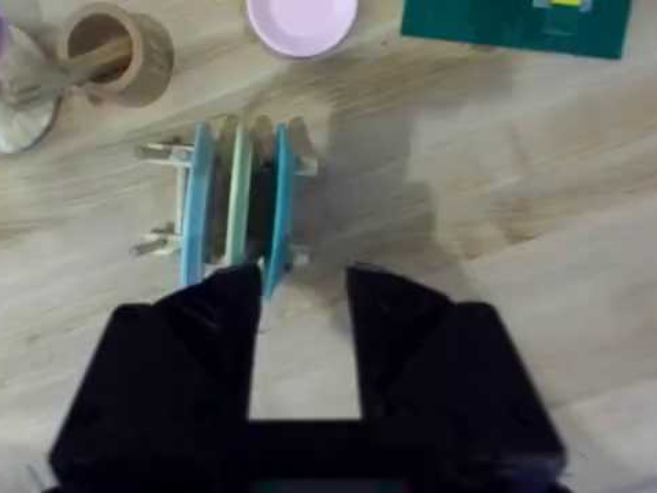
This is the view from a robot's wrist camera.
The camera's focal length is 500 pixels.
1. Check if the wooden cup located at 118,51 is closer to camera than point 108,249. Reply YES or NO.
YES
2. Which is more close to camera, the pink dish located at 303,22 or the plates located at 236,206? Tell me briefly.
Pretty sure it's the plates.
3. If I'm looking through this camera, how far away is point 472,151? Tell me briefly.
Estimated at 0.384 m.
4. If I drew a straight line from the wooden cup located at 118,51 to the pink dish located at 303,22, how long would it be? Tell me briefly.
About 0.132 m, straight-line.
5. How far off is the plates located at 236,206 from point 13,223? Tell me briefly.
My estimate is 0.232 m.
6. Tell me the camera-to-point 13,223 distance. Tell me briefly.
The depth is 0.387 m.
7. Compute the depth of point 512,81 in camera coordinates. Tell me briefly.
It's 0.378 m away.
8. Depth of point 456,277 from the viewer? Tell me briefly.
Its depth is about 0.396 m.
